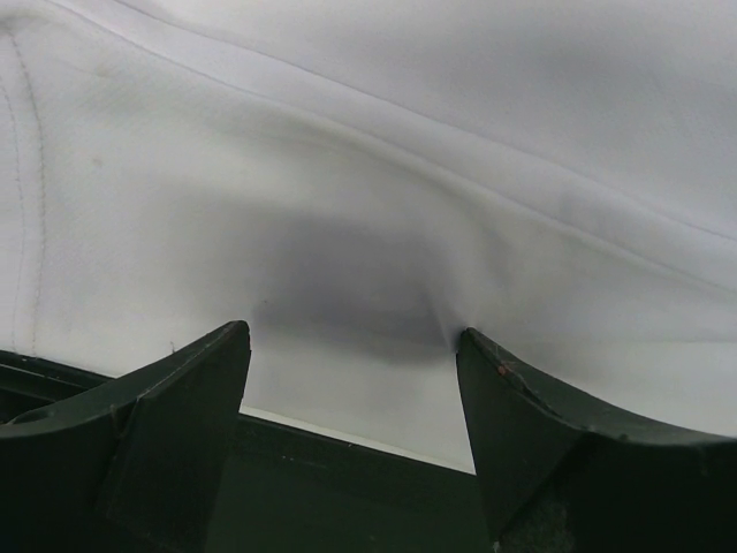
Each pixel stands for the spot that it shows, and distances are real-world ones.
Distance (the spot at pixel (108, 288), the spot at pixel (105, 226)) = 2.6 cm.
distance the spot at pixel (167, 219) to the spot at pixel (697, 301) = 17.0 cm.
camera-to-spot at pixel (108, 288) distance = 16.4 cm.
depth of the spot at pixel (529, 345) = 15.6 cm.
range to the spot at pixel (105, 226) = 15.1 cm.
